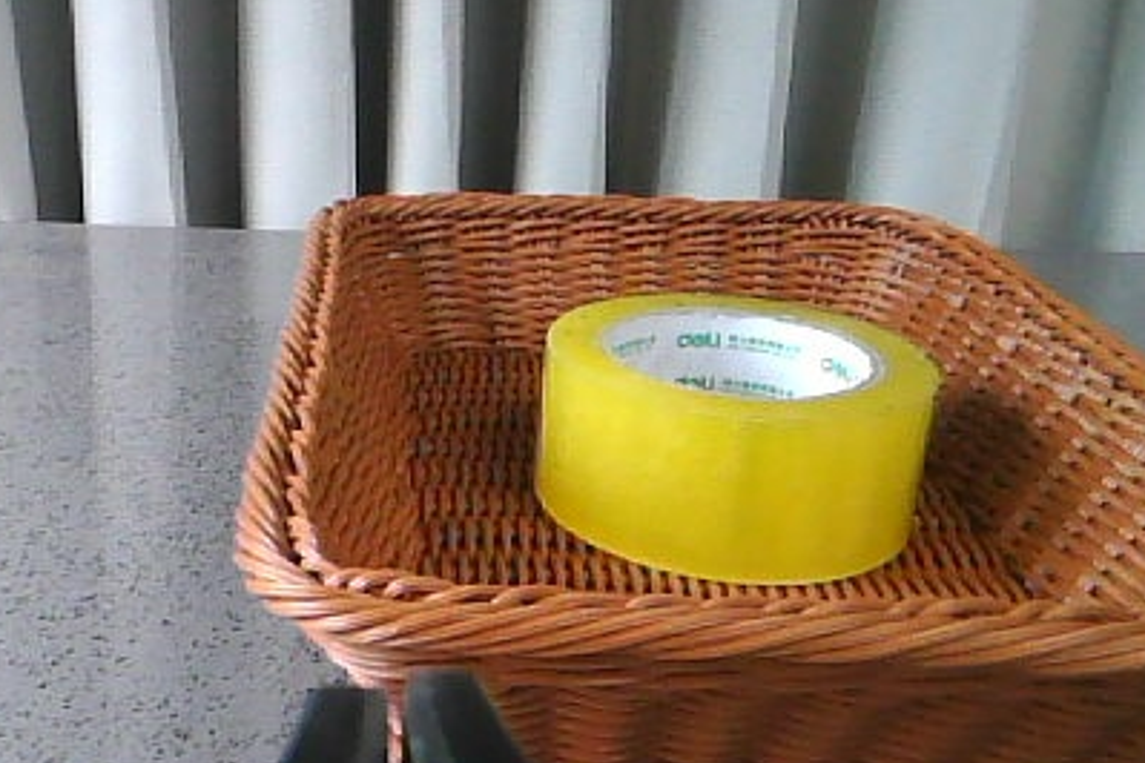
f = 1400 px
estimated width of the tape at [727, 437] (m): 0.106
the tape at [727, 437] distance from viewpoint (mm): 365
